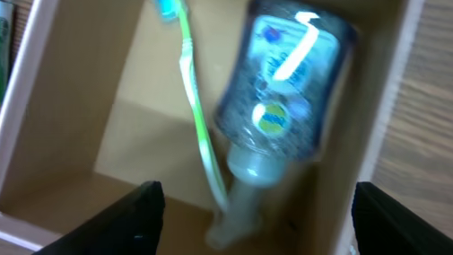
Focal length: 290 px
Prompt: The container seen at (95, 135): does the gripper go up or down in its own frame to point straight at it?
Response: down

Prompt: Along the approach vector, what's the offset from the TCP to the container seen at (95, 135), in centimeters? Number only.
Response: 13.2

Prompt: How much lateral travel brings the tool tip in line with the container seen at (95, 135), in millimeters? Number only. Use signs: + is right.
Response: -132

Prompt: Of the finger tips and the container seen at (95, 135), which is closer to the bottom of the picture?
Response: the finger tips

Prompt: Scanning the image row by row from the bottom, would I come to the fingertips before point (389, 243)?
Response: no

